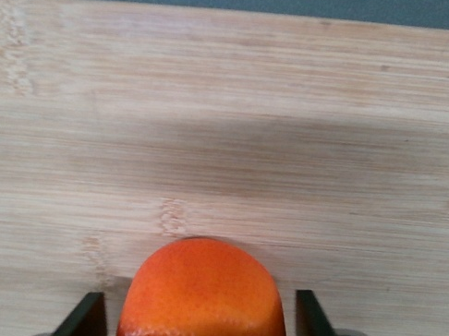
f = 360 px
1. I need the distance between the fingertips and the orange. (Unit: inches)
Approx. 2.0 inches
